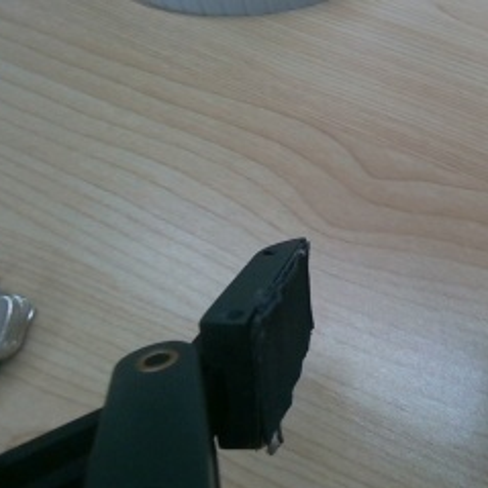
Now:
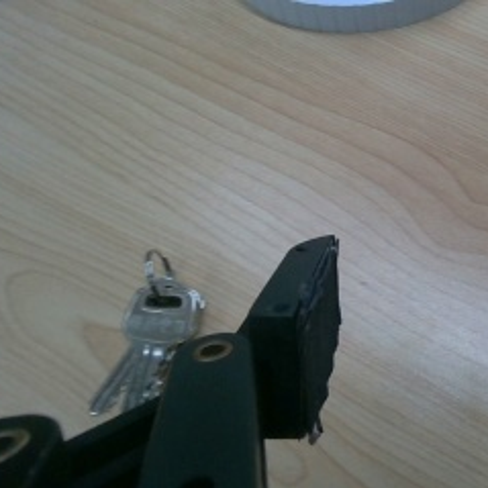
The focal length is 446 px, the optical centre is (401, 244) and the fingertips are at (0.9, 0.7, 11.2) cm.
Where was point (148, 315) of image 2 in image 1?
out of view
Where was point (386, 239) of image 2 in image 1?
[270, 223]
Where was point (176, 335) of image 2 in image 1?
out of view
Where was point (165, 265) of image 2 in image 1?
out of view
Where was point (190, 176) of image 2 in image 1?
[35, 168]
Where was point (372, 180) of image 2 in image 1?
[256, 161]
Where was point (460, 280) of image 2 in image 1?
[357, 262]
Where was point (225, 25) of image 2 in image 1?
[96, 11]
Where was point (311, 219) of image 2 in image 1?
[181, 206]
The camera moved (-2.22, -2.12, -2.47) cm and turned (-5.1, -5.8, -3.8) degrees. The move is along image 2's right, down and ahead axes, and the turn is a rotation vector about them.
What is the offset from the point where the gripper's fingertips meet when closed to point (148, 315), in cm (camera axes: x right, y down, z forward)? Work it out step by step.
In image 1: out of view, so can't triangulate
Depth ≈ 15.6 cm
Right of the camera ≈ -9.0 cm
Down from the camera ≈ 2.5 cm
Offset = (right, down, depth) − fingertips = (-9.0, 2.5, 15.6) − (0.9, 0.7, 11.2) = (-9.9, 1.8, 4.4) cm
If I closed now, would that point be between the fingertips? no
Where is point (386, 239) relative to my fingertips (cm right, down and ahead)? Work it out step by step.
In image 1: (270, 223)
Lens distortion: small
Without the rotation = (270, 223) rotated by (5.1, 5.8, 3.8) degrees = (320, 177)
Parallax in x = 320 − 386 = -66 px
Pixels from centre = 320 − 401 = -81 px
Depth = (focal length × move right − pixels from centre × move ahead) / parallax = (446 × (-2.22) − (-81) × (-2.47)) / (-66) = (-990.12 − 200.07) / (-66) = -1190.19 / (-66) = 18.0 cm
Right of the camera = (x − centre x) × depth / focal length = (386 − 401) × 18.0 / 446 = -0.6 cm
Down from the camera = (y − centre y) × depth / focal length = (239 − 244) × 18.0 / 446 = -0.2 cm
Offset = (right, down, depth) − fingertips = (-0.6, -0.2, 18.0) − (0.9, 0.7, 11.2) = (-1.5, -0.9, 6.8) cm
If I closed now, would that point be between the fingertips? no
